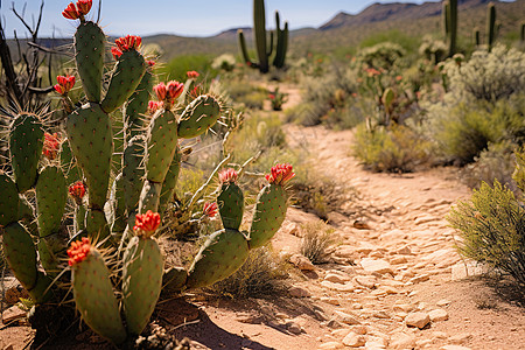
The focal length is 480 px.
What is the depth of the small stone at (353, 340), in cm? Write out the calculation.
Endpoints: (342, 341), (365, 341)
True span ~ 16.3 cm
Span in the image = 365 - 342 = 23 px
Distance = focal length * true span / span in the image = 480 * 16.3 / 23 = 340.2 cm
